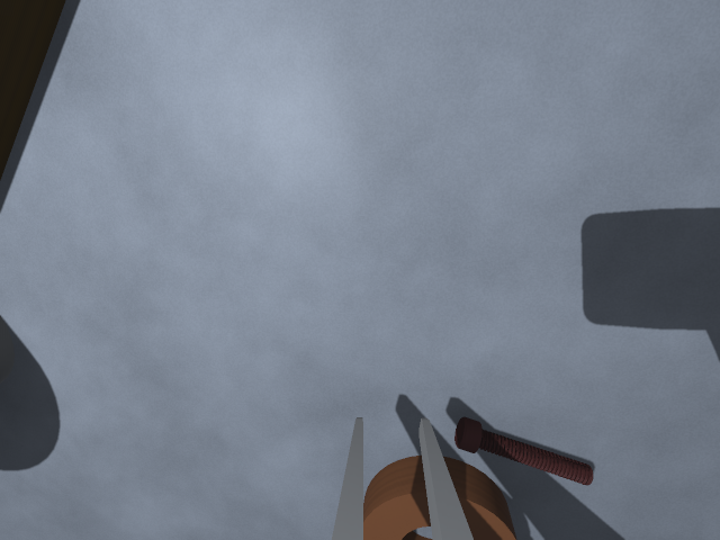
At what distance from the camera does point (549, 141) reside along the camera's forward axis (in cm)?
11.5

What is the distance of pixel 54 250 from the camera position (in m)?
0.157

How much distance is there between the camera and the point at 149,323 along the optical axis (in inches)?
6.29

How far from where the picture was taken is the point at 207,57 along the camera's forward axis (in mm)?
124

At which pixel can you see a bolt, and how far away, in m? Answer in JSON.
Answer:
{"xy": [519, 451], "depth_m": 0.139}

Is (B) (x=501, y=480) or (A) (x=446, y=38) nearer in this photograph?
(A) (x=446, y=38)

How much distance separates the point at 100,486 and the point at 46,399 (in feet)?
0.189

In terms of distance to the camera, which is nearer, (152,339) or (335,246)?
(335,246)

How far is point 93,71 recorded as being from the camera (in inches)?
5.19

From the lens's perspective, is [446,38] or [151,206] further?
[151,206]

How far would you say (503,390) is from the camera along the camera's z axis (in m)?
0.142

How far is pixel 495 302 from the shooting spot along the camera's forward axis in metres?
0.133

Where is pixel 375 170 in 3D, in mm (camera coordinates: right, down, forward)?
(5, -36, 126)

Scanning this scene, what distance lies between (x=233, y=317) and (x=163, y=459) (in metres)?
0.096

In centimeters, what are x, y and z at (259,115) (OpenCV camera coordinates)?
(-3.6, -5.6, 12.7)

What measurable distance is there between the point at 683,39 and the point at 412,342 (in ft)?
0.419

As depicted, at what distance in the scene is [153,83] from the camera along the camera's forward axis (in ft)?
0.426

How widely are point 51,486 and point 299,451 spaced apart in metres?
0.158
